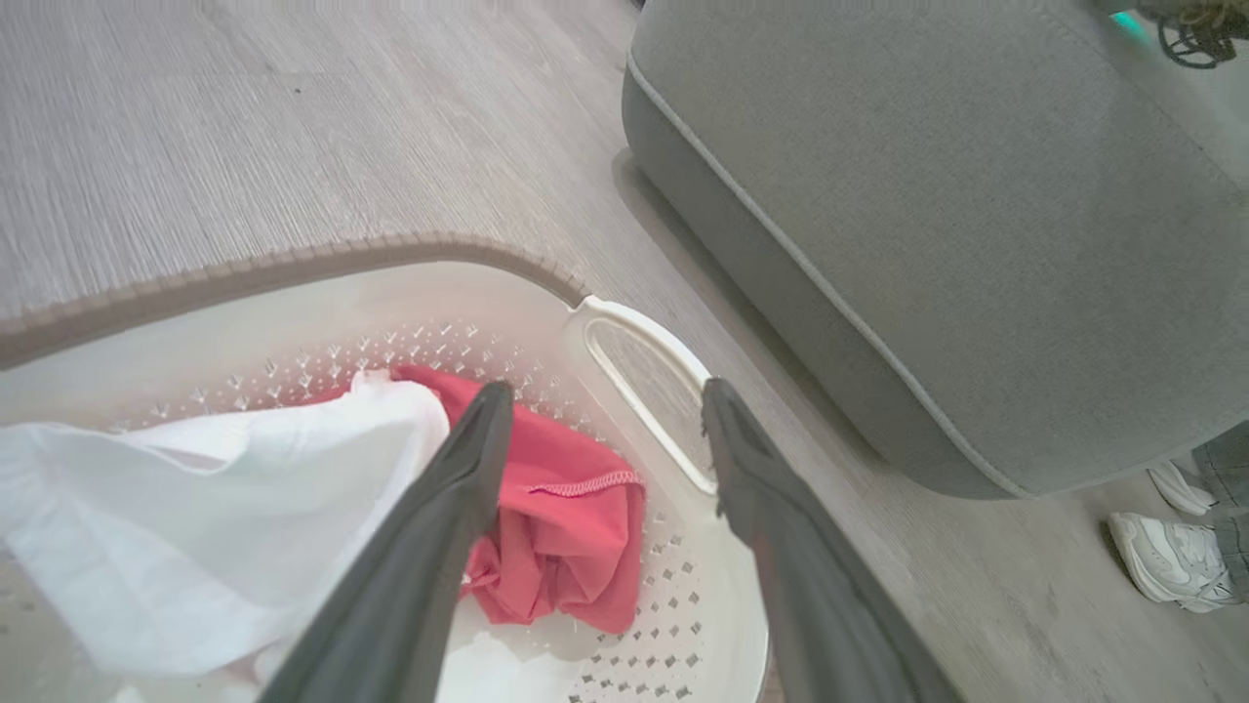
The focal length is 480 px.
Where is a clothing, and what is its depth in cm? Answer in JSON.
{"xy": [188, 525], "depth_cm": 15.4}
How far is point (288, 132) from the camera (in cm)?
39.8
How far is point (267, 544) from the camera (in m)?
0.166
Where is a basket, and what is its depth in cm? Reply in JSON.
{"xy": [479, 313], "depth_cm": 23.6}
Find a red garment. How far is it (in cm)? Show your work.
Location: (557, 558)
Edges: (543, 615), (596, 441)
Size in the image = √((596 − 543)² + (615 − 441)²) = 182 px
Actual size ≈ 9.6 cm
Depth = focal length × actual size ÷ size in the image = 480 × 9.6 ÷ 182 = 25.3 cm
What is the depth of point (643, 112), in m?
0.494
